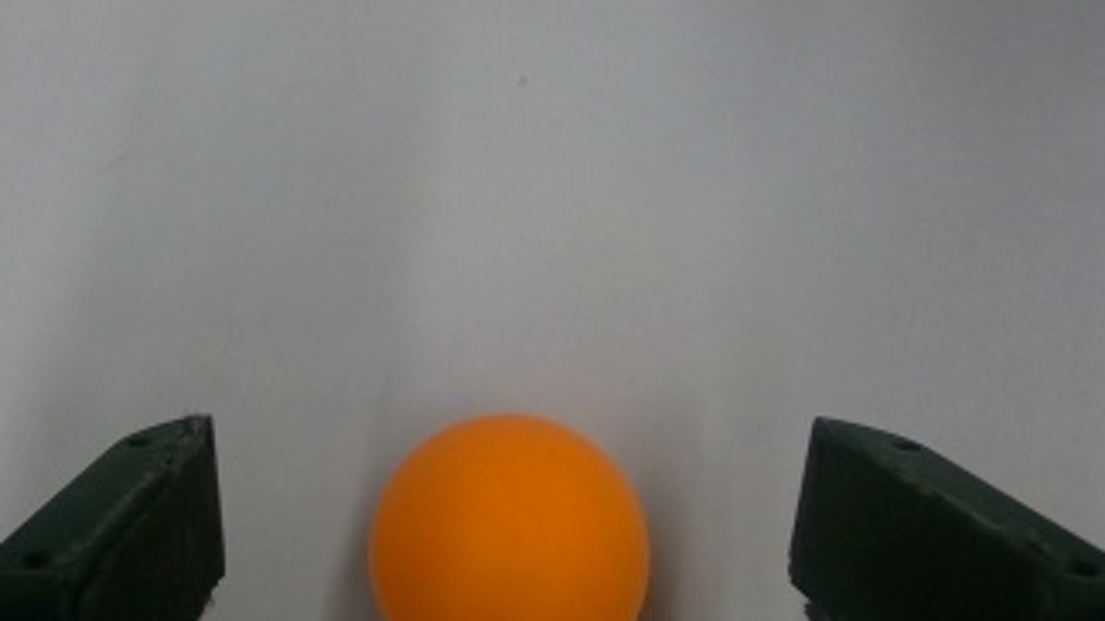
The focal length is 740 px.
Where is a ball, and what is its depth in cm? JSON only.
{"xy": [506, 557], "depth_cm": 9.5}
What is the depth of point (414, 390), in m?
0.142
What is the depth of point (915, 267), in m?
0.135
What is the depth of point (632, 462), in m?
0.134
